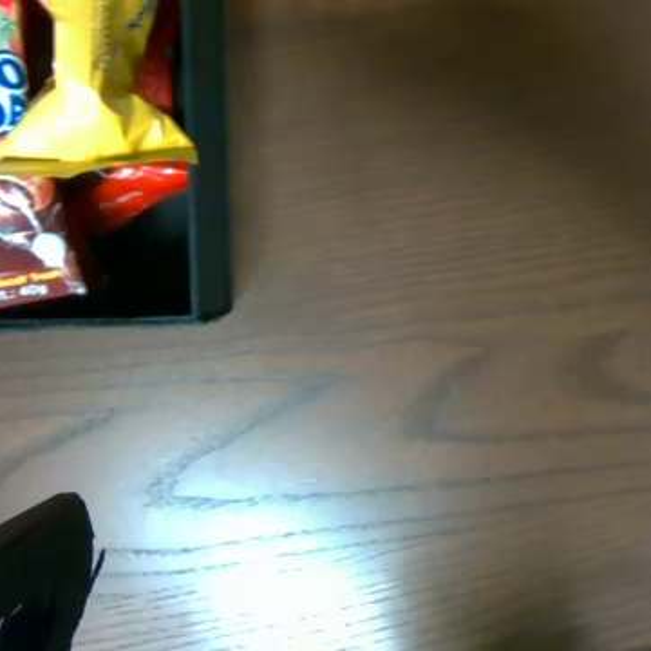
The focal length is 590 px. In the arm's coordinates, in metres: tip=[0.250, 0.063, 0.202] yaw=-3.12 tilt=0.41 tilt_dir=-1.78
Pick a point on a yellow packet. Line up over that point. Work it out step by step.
Yellow packet: pixel (91, 127)
Where the gripper would land: (330, 377)
Gap right in the image ≈ -0.082 m
Gap up in the image ≈ 0.096 m
Image right, in the arm's axes = (cos(yaw), sin(yaw)) = (cos(-3.12), sin(-3.12)) = (-1.000, -0.022)
Image up, in the arm's axes = (-sin(yaw), cos(yaw)) = (0.022, -1.000)
Move = gap right × image right + gap up × image up = -0.082 × (-1.000, -0.022) + 0.096 × (0.022, -1.000) = (0.084, -0.094) m
Target = tip + move = (0.250, 0.063) + (0.084, -0.094) = (0.334, -0.031) m
Length of the move = √(0.084² + (-0.094)²) = 0.126 m
Lined up before moving (within 0.02 m)? 0.126 ≥ 0.02, so no
